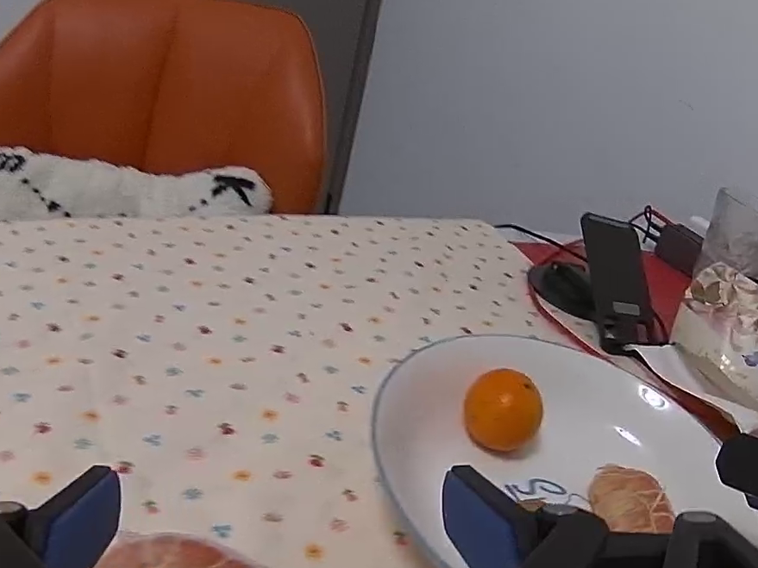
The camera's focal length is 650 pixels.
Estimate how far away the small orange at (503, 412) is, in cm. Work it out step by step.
Physical size ≈ 4.1 cm
Opposite edges: (503, 368), (503, 452)
Size in the image = 452 − 368 = 84 px
Distance = focal length × physical size ÷ size in the image = 650 × 4.1 ÷ 84 = 31.7 cm
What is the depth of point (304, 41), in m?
0.709
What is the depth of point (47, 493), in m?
0.249
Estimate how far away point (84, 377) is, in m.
0.318
